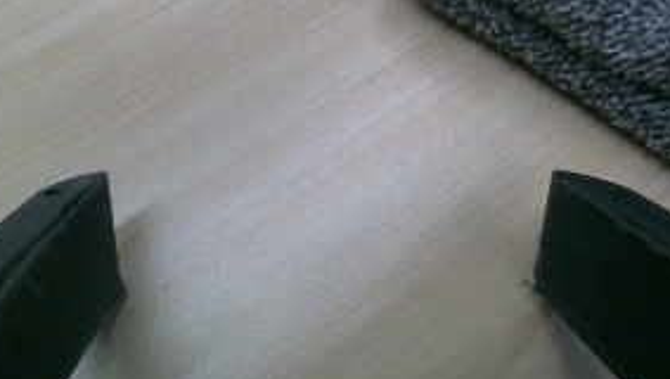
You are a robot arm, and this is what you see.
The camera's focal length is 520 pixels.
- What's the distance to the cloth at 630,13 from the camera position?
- 11.2 cm
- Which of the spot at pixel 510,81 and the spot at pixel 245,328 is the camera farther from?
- the spot at pixel 510,81
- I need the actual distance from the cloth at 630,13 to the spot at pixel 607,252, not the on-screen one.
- 6.1 cm
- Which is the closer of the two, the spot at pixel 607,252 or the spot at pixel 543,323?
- the spot at pixel 607,252
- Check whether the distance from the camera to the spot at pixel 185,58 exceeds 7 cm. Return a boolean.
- true
